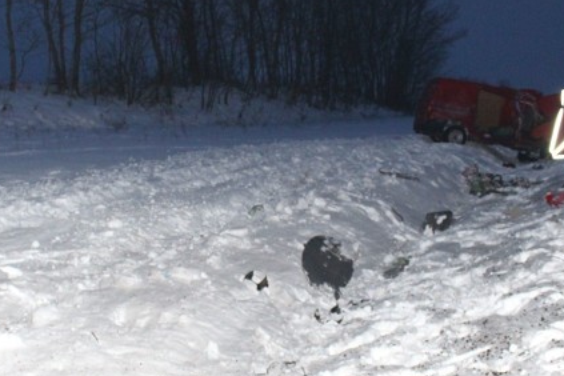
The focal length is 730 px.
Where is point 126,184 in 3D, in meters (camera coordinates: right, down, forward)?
(-2.27, -0.05, 10.59)

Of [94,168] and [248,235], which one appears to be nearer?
[248,235]

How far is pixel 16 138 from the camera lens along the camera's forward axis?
18.8 meters

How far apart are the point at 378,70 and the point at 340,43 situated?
12647mm

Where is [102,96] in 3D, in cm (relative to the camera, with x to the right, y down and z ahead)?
(-691, -350, 2792)

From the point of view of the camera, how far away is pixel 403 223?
10.4 m

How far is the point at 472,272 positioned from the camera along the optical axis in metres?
7.59

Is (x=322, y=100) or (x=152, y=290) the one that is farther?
(x=322, y=100)

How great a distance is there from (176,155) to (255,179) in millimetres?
4211

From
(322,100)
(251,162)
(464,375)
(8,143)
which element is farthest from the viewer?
(322,100)

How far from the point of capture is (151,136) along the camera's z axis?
2159cm

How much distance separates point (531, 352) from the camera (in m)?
5.23

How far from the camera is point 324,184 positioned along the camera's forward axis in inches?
445

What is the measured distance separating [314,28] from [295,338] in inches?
1734

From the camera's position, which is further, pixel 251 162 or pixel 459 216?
pixel 251 162

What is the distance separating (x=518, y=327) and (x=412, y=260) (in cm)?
280

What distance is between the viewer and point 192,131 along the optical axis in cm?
2494

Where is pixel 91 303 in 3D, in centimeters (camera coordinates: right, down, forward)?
(-157, 95, 598)

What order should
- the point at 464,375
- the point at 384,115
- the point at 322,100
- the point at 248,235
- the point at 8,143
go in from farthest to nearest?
the point at 384,115 → the point at 322,100 → the point at 8,143 → the point at 248,235 → the point at 464,375

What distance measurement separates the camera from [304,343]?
6086 millimetres

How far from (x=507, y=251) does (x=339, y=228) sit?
6.49 ft

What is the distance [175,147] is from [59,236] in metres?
10.6

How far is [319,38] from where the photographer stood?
4941 cm
